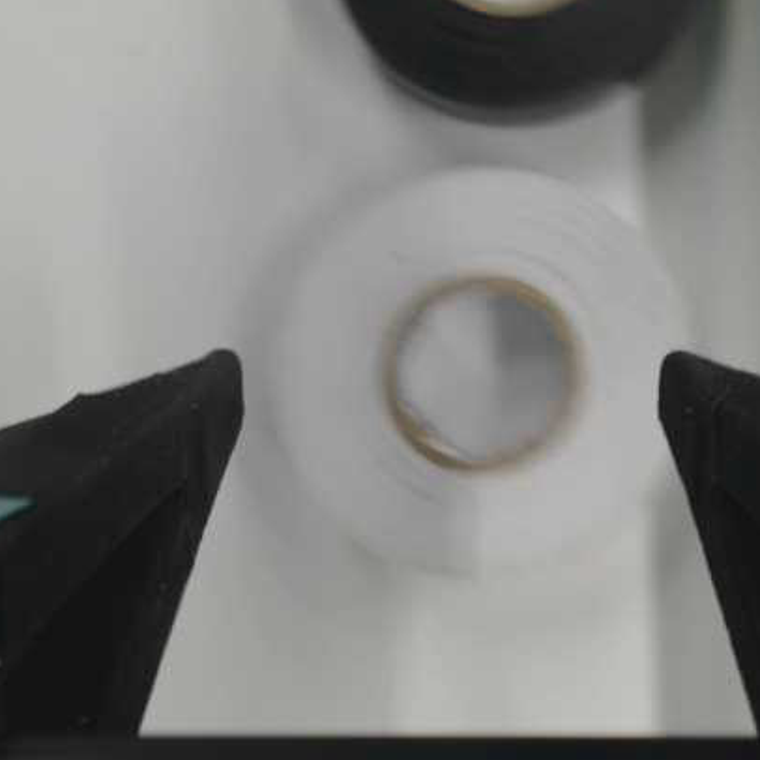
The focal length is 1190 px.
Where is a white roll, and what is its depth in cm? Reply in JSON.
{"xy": [528, 229], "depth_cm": 21.3}
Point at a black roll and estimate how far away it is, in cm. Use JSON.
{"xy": [467, 55], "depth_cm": 21.6}
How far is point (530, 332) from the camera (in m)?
0.230
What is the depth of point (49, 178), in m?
0.246
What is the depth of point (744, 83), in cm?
21.6
